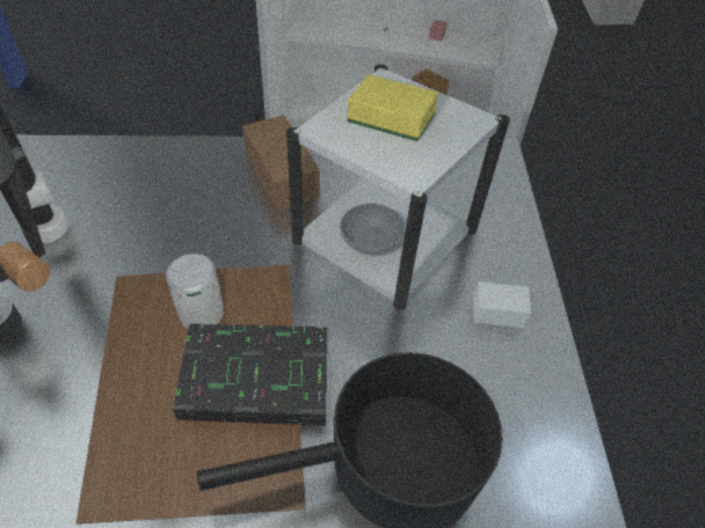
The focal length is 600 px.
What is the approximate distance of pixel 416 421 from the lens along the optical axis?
2.778 ft

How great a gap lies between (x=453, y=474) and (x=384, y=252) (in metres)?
0.387

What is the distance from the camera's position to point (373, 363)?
781 millimetres

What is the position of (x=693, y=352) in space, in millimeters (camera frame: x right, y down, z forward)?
(988, 262, 1858)

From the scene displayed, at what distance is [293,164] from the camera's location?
919 millimetres

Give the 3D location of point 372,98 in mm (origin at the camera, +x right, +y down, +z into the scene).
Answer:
(27, -239, 876)

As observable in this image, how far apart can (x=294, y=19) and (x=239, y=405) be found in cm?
144.9

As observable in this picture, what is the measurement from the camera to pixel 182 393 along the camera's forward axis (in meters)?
0.819

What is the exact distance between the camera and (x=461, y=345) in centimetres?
93.8

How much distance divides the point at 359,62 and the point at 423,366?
4.797 ft

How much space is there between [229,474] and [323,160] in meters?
0.724

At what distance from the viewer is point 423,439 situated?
2.724 ft

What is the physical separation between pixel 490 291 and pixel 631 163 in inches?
68.06

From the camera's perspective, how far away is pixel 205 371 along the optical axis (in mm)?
843

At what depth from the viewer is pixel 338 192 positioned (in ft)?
3.778

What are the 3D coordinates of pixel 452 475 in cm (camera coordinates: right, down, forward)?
(13.0, 28.1, 79.9)

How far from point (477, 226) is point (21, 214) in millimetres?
762

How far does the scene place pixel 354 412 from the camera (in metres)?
0.844
